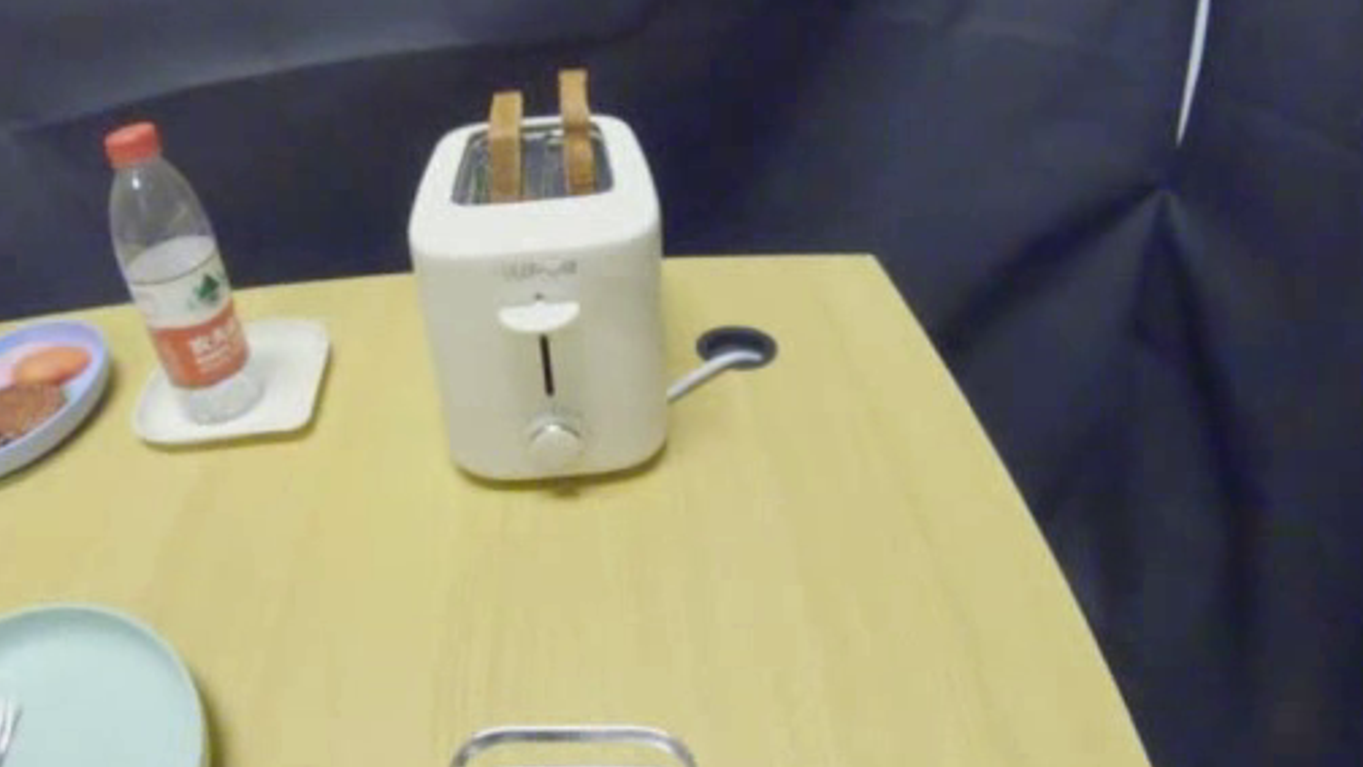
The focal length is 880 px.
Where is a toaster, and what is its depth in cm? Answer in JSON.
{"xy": [537, 272], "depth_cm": 38.8}
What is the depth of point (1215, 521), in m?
0.695
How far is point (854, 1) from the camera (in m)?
0.647
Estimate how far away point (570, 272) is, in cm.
38.9
